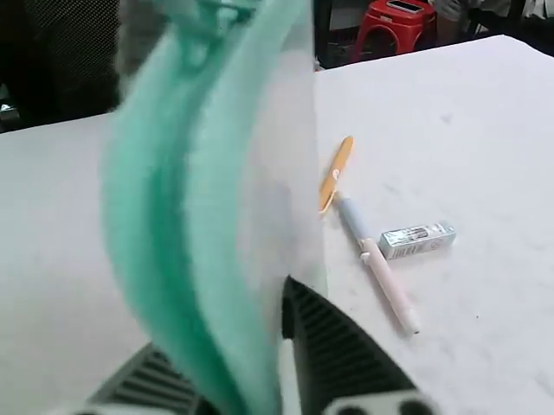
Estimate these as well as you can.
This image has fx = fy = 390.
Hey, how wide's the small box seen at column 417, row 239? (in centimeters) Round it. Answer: 2 centimeters
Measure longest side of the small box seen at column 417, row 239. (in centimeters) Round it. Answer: 6 centimeters
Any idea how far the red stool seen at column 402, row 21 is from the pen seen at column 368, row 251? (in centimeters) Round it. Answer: 178 centimeters
